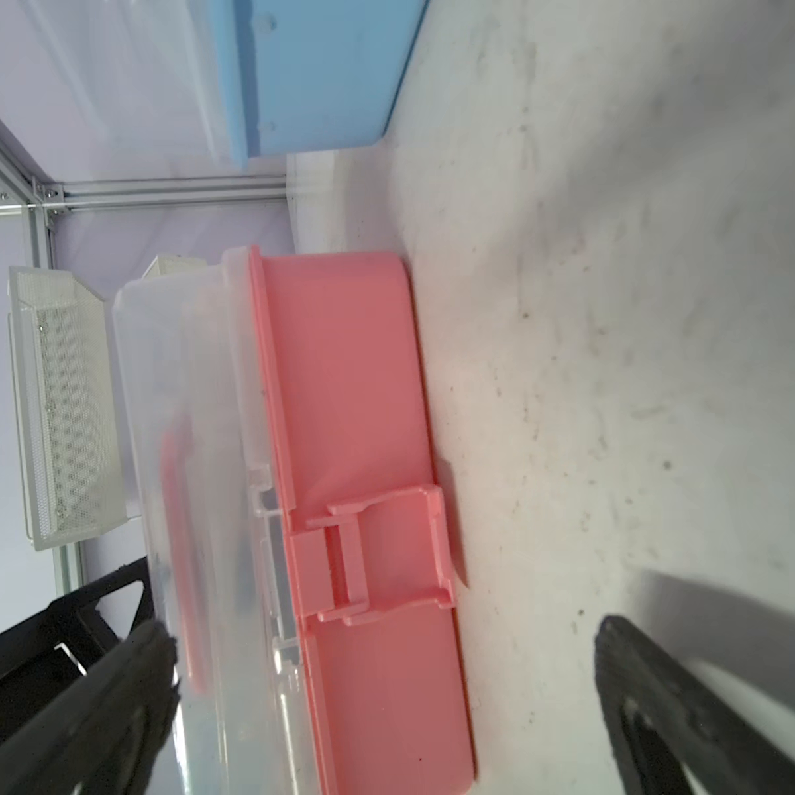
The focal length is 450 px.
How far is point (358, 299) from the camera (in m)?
0.204
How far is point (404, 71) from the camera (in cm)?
18.4
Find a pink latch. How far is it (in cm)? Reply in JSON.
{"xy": [370, 556], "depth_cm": 19.3}
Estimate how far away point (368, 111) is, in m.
0.200
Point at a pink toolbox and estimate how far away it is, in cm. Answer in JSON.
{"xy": [295, 528], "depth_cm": 18.7}
